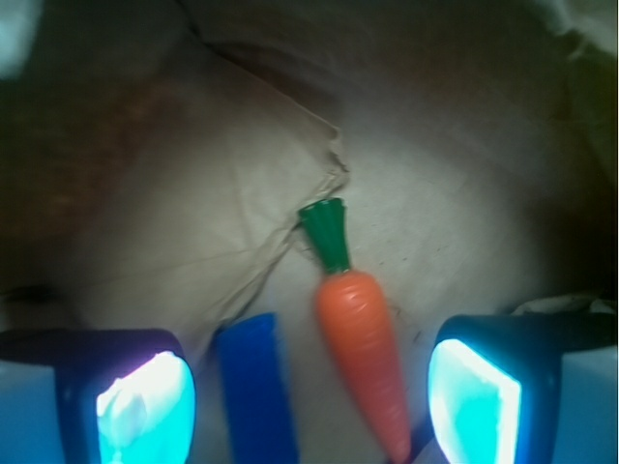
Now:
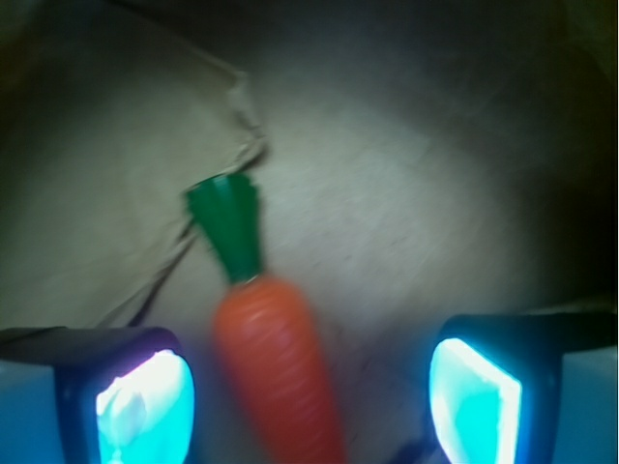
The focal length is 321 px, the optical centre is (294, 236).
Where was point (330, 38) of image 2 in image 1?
[397, 99]
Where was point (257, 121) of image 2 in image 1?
[340, 157]
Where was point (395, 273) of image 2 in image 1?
[438, 271]
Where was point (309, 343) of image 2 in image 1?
[382, 316]
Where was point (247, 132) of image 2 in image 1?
[335, 167]
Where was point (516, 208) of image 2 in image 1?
[529, 227]
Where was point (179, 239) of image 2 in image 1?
[284, 241]
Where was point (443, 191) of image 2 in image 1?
[475, 213]
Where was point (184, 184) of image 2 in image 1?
[285, 201]
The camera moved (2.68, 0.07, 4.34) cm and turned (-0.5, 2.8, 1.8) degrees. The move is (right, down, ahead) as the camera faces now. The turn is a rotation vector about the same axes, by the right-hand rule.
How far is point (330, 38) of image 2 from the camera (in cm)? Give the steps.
In image 1: (397, 99)
Lens distortion: too large to triangulate
Depth by eye ≈ 10.6 cm
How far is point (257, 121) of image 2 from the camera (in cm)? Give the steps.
In image 1: (340, 157)
Lens distortion: small
Corrected for the turn = (340, 157) rotated by (0.5, -2.8, -1.8) degrees = (322, 153)
Disparity in x = 322 - 257 = 65 px
Pixels from centre = 322 - 294 = 28 px
Depth = (focal length · move right - pixels from centre · move ahead) / disparity = (321 · 2.68 - 28 · 4.34) / 65 = (860.28 - 121.52) / 65 = 738.76 / 65 = 11.4 cm
